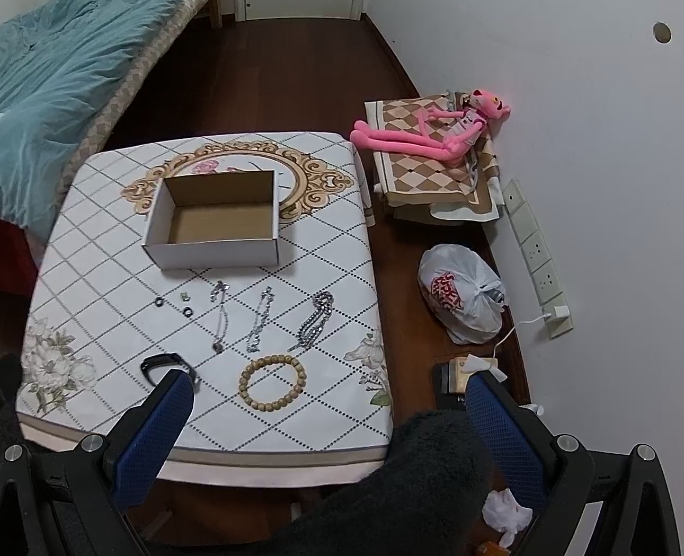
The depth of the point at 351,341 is 419 mm.
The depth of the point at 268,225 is 479 mm.
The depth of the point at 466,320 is 798 mm.
